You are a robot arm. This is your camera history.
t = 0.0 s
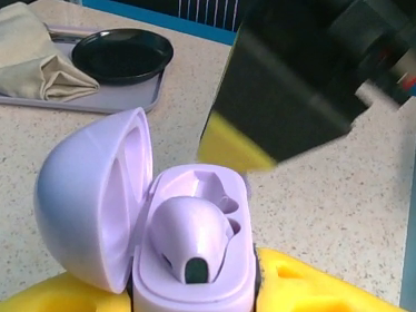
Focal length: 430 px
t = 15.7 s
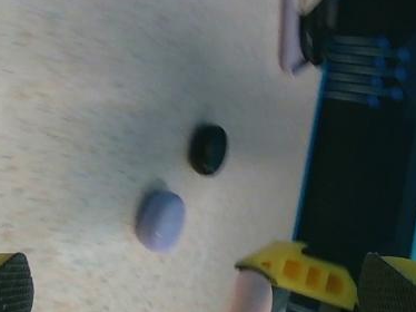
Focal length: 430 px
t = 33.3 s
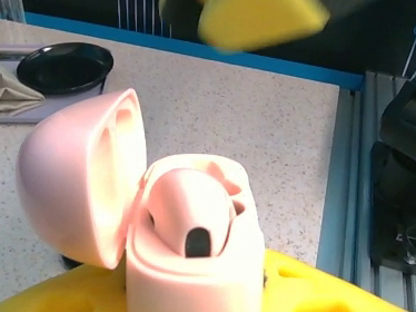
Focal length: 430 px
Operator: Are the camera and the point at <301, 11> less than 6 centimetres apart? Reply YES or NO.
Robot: NO
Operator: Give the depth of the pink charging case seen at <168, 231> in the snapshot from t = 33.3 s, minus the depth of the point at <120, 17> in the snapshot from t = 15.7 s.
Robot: -21.5 centimetres
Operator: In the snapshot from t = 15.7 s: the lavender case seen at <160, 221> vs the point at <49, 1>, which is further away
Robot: The lavender case seen at <160, 221>
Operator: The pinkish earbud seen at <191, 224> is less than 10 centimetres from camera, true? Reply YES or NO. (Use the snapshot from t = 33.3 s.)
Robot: YES
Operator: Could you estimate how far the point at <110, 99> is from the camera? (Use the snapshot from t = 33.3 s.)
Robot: 7.6 centimetres
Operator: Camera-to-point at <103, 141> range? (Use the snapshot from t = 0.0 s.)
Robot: 7.2 centimetres
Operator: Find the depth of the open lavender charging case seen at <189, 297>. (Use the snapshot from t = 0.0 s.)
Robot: 6.4 centimetres
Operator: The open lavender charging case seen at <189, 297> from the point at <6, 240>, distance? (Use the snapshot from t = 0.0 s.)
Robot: 38.4 centimetres
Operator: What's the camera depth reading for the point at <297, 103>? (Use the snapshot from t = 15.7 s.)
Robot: 68.7 centimetres
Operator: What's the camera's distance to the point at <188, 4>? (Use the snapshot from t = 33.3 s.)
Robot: 20.0 centimetres
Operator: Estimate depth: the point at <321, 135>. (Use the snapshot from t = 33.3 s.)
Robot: 60.7 centimetres
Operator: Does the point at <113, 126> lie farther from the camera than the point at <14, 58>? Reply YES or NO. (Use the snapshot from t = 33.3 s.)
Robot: NO
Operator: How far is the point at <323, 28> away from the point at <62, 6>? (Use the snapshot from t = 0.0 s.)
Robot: 74.2 centimetres
